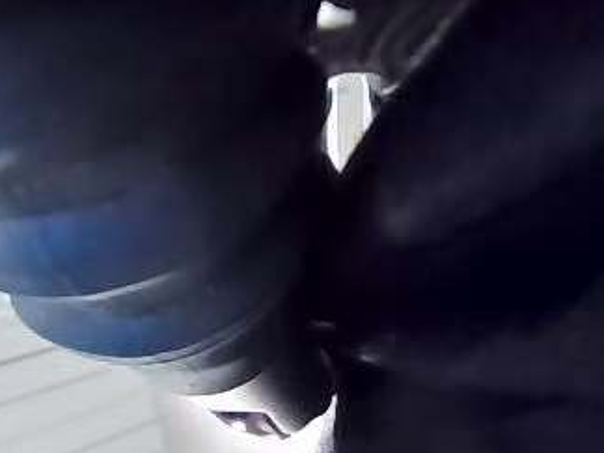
Input: So how far away from us is pixel (81, 176) in this picture?
Output: ~4.7 cm
Input: Along the viewing direction, how far away is pixel (274, 332)?
Output: ~7.0 cm
Input: Between pixel (77, 336) and pixel (452, 71), what's the distance?
Output: ~4.9 cm
Input: Camera distance of pixel (77, 336)?
Output: ~6.1 cm
Input: I'd like the distance from the camera to pixel (439, 40).
Output: ~6.2 cm
Input: Length of the straight line joining pixel (274, 332) and pixel (573, 123)?
Output: ~4.1 cm
Input: What distance is pixel (452, 71) from the camera at?
Output: ~6.0 cm
